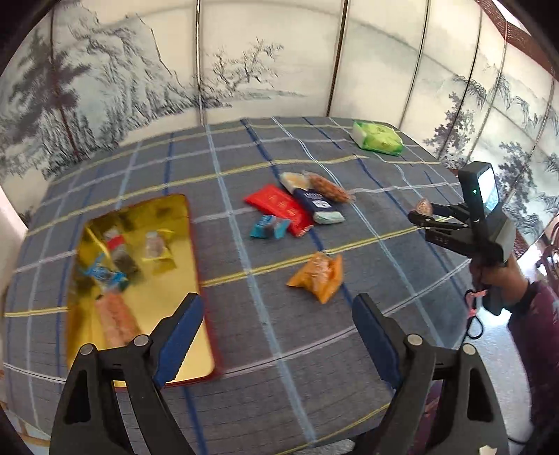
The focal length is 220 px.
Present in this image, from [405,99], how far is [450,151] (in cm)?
68.4

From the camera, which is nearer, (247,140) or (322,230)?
(322,230)

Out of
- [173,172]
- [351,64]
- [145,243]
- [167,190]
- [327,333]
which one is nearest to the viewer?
[327,333]

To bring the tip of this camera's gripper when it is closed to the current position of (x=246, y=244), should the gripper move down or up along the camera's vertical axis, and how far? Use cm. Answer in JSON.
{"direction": "up", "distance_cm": 2.6}

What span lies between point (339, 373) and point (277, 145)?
1.519 ft

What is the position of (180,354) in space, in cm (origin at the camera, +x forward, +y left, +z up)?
(7.4, 4.1, -4.9)

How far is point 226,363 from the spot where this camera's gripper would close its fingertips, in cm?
12.6

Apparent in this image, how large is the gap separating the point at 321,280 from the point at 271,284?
6.3cm

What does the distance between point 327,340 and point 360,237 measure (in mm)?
169

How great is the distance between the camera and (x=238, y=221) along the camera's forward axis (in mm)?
318

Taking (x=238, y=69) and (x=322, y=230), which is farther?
(x=238, y=69)

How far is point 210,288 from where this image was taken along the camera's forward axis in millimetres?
246

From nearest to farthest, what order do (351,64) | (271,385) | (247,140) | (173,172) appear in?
(271,385), (173,172), (247,140), (351,64)

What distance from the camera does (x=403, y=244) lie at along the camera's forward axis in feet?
1.03

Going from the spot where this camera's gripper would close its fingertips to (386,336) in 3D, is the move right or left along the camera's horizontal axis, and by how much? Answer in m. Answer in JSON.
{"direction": "right", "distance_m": 0.043}

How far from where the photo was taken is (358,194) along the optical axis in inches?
14.97

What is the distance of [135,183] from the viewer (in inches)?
14.39

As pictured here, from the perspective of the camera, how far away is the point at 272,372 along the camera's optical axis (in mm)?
191

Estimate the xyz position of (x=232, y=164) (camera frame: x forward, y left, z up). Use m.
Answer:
(0.415, 0.092, 0.150)

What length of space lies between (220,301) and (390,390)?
0.749 ft

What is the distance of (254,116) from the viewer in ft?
2.29

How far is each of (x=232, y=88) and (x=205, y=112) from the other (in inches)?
4.92

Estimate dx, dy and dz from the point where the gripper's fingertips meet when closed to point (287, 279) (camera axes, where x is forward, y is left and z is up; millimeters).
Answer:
(133, -11, -16)

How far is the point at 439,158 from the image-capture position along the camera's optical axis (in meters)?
1.15

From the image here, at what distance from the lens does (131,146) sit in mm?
476

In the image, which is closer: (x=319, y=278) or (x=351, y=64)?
(x=319, y=278)

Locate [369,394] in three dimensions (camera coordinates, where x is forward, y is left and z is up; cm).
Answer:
(17.4, -10.0, -17.2)
